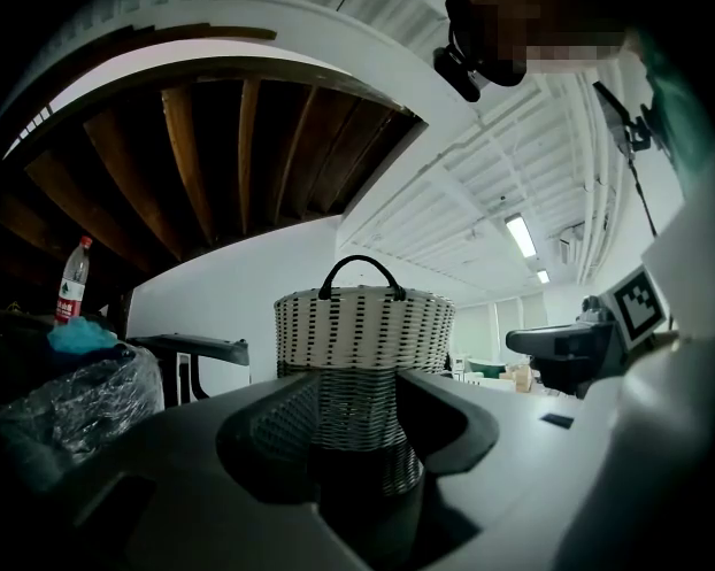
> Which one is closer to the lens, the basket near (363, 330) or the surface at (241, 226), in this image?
basket near (363, 330)
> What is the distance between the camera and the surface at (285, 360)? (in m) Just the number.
0.30
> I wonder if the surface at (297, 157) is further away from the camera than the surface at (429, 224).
No.
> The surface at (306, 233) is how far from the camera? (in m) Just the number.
1.66
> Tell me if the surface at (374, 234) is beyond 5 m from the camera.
No.
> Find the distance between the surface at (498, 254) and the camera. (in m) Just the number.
2.60
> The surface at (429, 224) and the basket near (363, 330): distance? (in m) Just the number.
2.27
